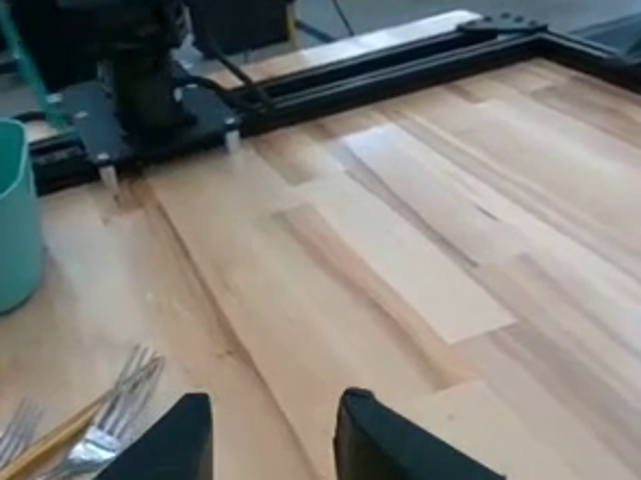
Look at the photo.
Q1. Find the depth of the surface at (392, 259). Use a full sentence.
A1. The distance from the camera to the surface at (392, 259) comes out to 43.6 cm.

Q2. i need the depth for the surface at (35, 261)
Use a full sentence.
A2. The photo places the surface at (35, 261) at a depth of 42.8 cm.

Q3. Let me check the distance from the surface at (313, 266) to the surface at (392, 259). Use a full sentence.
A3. The distance from the surface at (313, 266) to the surface at (392, 259) is 4.7 cm.

